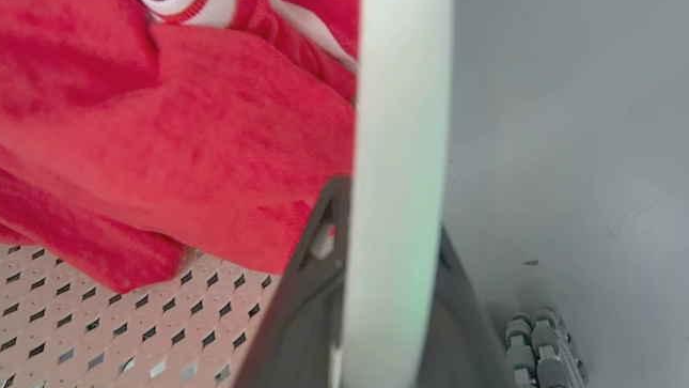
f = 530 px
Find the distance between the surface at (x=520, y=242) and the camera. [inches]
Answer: 18.7 in
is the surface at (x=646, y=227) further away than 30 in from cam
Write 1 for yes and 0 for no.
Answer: 0
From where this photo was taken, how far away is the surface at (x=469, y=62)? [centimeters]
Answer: 42.2 cm
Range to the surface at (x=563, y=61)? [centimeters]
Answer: 40.5 cm
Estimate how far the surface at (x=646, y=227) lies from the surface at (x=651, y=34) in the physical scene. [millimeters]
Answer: 162 mm
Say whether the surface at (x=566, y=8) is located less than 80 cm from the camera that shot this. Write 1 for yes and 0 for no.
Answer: 1
